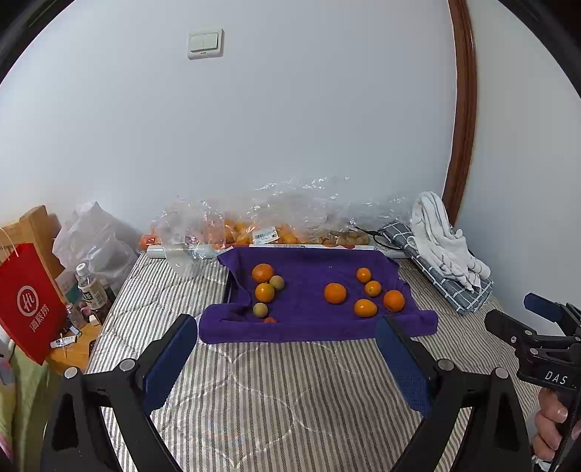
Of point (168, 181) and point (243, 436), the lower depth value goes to point (243, 436).
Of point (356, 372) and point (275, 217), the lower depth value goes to point (356, 372).
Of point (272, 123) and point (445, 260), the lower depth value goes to point (445, 260).
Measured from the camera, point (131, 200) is 21 inches away.
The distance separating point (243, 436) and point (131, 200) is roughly 25 inches.
